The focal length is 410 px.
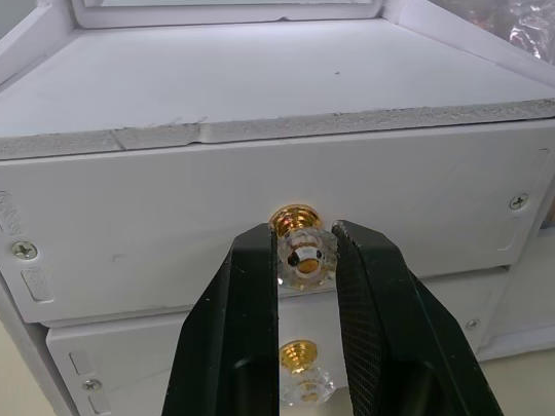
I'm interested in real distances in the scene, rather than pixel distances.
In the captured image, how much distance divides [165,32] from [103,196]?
4.94 inches

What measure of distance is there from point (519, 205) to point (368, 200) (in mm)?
50

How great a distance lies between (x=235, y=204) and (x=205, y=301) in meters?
0.035

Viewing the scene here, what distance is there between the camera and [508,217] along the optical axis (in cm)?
12.2

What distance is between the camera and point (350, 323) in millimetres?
78

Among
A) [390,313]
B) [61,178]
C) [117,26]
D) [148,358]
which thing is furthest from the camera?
[117,26]

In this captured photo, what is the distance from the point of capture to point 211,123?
0.089 m

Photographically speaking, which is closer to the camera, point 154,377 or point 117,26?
point 154,377

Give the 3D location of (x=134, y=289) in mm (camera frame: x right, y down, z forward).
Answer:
(-39, 22, 109)

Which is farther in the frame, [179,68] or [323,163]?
[179,68]

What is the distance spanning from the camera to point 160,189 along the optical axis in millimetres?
95

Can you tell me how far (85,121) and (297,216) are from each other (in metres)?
0.053

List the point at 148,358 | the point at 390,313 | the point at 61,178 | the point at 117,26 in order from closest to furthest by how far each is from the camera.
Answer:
the point at 390,313, the point at 61,178, the point at 148,358, the point at 117,26

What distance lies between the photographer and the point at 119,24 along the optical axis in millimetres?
199

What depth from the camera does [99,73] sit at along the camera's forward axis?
126 mm

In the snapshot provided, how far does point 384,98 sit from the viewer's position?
0.336ft

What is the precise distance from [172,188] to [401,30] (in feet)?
0.485

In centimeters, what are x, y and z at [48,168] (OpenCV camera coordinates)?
(-5.1, -0.9, 8.8)

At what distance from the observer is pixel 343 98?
10.2 cm

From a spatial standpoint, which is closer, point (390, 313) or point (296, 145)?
point (390, 313)

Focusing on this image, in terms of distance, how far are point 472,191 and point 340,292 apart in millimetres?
52

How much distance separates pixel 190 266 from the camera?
0.350 ft

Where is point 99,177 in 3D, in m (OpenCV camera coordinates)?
(-0.041, -0.007, 0.091)
